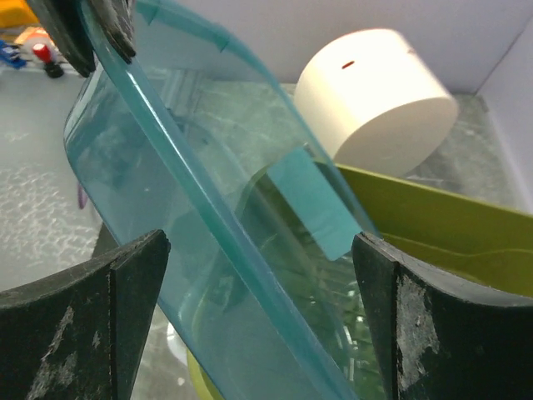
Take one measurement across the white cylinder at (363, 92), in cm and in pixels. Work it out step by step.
Real size ≈ 27.8 cm
Edges: (325, 46), (420, 162)
Size in pixels = √((420 − 325)² + (162 − 46)²) = 150 px
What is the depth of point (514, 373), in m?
0.06
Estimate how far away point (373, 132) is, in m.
0.49
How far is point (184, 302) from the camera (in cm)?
16.0
